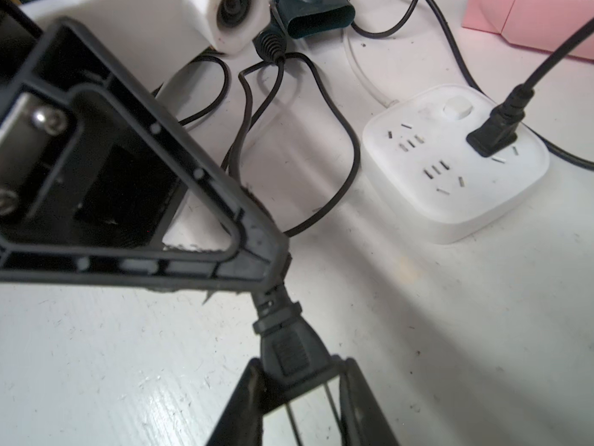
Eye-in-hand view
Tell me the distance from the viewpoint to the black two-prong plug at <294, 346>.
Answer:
3.4 inches
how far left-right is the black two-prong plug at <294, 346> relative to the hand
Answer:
Left: 0.1 inches
